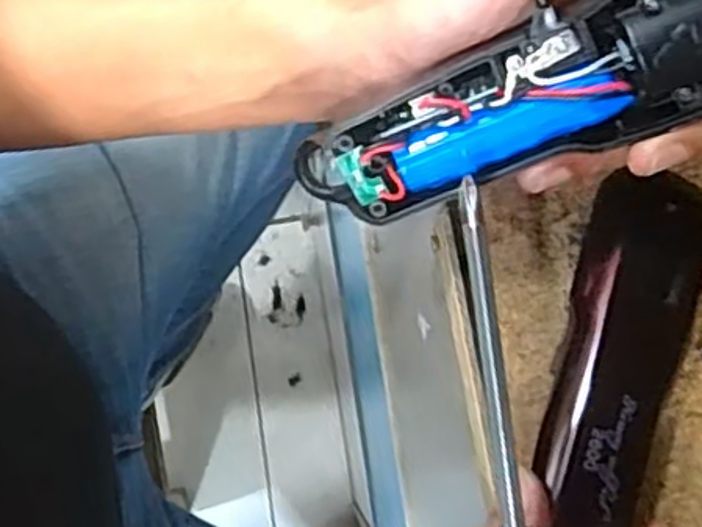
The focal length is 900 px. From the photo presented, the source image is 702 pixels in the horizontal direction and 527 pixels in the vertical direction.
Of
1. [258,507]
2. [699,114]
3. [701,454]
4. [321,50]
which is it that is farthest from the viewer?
[258,507]

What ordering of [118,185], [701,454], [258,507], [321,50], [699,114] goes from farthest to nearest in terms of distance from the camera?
[258,507]
[118,185]
[701,454]
[321,50]
[699,114]

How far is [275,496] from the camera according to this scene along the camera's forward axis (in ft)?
3.796

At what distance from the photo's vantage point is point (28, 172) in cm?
59.5

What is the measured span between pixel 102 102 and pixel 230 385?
0.884 m

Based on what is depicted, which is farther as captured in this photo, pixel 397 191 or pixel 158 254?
pixel 158 254

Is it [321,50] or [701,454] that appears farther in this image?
[701,454]

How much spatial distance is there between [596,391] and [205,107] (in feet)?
0.557

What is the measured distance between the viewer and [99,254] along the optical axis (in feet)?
1.961

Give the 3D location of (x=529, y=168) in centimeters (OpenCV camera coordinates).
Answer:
(5.3, -2.9, 27.0)

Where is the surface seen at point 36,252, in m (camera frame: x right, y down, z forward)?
(-0.206, -0.007, 0.586)

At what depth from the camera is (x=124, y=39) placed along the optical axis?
0.326m

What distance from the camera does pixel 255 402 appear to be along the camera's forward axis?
3.898 feet

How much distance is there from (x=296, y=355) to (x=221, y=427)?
133 millimetres

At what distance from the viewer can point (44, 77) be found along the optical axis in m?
0.344

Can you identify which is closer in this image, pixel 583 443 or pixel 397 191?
pixel 397 191

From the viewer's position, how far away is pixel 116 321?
0.599m

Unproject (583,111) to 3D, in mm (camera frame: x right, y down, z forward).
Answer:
(67, -44, 262)

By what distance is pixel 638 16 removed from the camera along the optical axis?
247 mm

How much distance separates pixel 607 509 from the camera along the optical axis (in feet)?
0.999

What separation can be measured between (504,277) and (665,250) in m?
0.056

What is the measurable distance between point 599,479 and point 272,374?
2.977ft

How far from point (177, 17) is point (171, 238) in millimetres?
340
